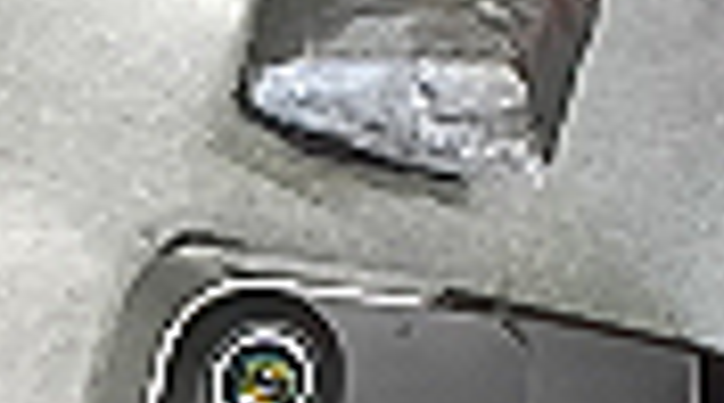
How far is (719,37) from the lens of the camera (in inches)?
35.97

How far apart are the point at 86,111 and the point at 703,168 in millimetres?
698

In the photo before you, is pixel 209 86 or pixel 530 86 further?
pixel 209 86

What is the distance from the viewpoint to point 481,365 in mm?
475

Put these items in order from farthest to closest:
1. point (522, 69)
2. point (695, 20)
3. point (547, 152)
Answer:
point (695, 20), point (547, 152), point (522, 69)

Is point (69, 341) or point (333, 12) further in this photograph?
point (69, 341)

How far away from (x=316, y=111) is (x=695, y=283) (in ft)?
1.732

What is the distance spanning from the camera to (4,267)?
26.42 inches

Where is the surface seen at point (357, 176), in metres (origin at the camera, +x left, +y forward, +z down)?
(0.002, 0.741, -0.024)

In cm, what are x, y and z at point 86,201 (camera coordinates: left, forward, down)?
(23.6, 68.3, 0.0)

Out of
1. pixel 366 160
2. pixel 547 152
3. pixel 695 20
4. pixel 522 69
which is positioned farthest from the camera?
pixel 695 20

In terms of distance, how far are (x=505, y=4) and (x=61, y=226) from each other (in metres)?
0.423

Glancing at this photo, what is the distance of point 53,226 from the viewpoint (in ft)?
2.225

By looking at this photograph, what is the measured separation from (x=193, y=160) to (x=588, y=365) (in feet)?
1.288

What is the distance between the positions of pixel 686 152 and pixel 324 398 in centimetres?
64.3

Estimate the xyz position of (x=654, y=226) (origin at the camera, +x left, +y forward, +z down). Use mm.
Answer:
(-351, 863, 30)

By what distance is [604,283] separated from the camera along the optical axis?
0.832 metres

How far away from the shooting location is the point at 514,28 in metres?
0.527

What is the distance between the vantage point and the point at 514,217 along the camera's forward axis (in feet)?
2.617

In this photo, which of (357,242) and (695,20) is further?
(695,20)

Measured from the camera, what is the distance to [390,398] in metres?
0.452

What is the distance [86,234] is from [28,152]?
0.083 m

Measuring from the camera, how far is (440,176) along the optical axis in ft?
2.528
